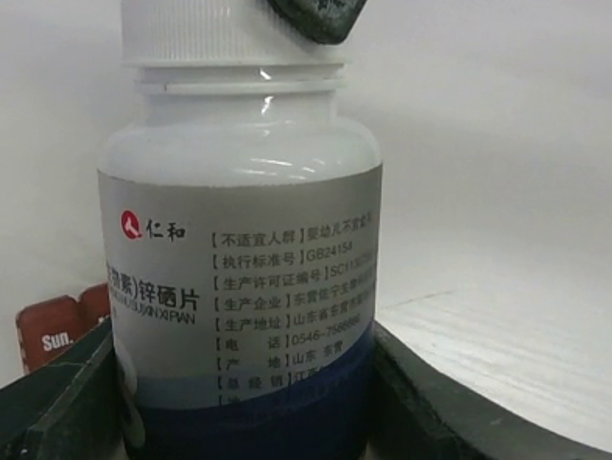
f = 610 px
**nearer the camera? the point at 377,336 or the point at 285,156**
The point at 285,156.

**Tell me how far into the scene the point at 84,153 sits, measured from the camera. Round it.**
32 cm.

**Do you think the point at 75,250 or the point at 402,19 is closer to the camera?**
The point at 75,250.

**Give the range difference of the point at 446,281 relative to the point at 282,30. Round it.**
21 cm.

**how far the point at 282,30 from the point at 75,250
Round it.**
24 cm.

**How far is the point at 402,19 from the point at 84,153? Round it.**
20 cm.

